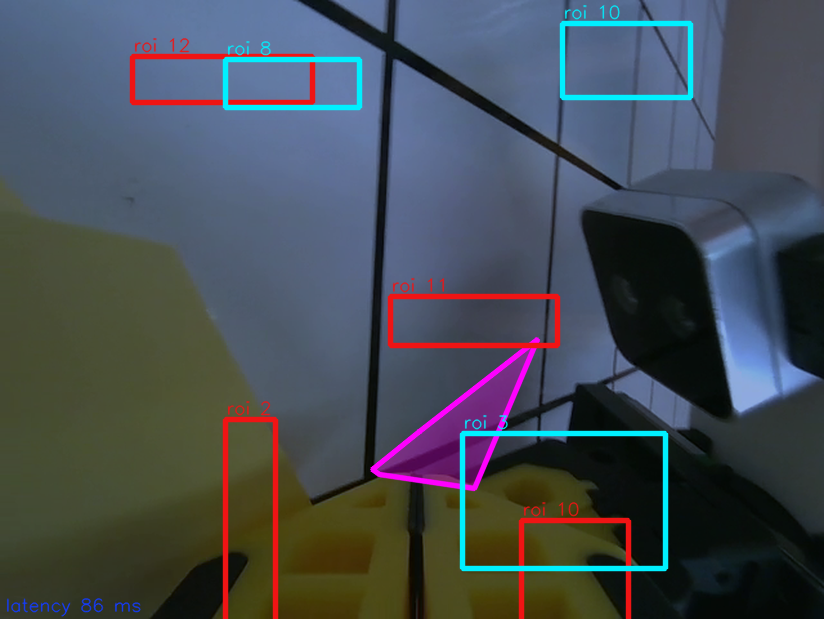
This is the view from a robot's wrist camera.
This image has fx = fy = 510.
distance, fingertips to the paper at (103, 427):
5 centimetres
